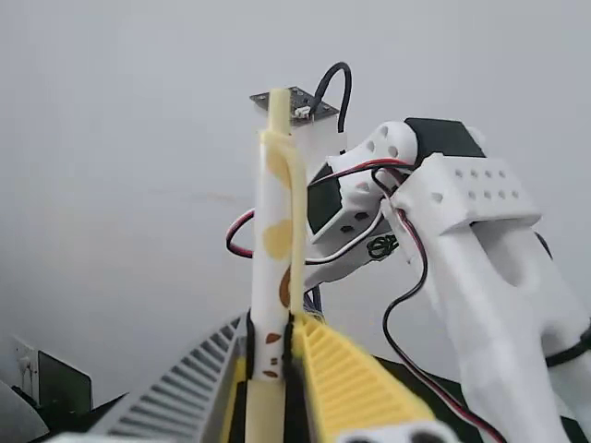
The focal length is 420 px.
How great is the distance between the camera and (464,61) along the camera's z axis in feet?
1.644

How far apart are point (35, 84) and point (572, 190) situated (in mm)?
1011

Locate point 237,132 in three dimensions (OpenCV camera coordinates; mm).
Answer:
(-80, -143, 704)

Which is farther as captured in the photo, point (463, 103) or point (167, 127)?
point (167, 127)

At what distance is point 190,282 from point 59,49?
1.788 ft

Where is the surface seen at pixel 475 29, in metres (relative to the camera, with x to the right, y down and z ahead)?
(0.221, -0.218, 0.491)

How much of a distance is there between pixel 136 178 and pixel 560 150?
70.7 cm

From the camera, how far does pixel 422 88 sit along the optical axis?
0.533 metres

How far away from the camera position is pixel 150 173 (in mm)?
818

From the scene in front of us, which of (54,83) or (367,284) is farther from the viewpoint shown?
(54,83)

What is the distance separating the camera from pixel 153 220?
84.1 cm

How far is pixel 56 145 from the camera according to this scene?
36.81 inches

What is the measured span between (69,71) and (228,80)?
39.3 centimetres

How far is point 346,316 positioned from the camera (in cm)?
66.5

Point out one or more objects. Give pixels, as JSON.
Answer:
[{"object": "pen", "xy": [275, 240]}]

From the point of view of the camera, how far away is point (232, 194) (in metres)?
0.737

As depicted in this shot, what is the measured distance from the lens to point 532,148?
0.482 m
